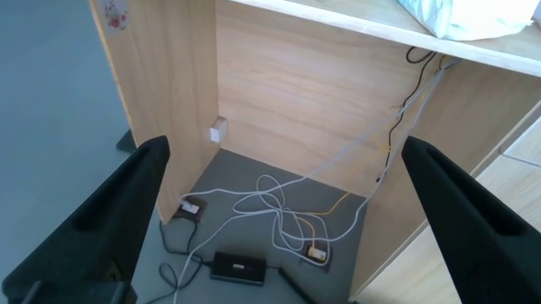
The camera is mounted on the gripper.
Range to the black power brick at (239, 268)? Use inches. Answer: That's 44.2 inches.
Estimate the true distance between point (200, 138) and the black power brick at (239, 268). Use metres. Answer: roughly 0.530 metres
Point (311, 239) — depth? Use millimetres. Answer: That's 1239 millimetres.
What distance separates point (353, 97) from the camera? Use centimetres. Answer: Point (353, 97) sits about 106.1 centimetres away.
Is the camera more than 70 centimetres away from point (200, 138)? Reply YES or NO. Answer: YES.
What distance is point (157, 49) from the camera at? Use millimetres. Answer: Around 789 millimetres.
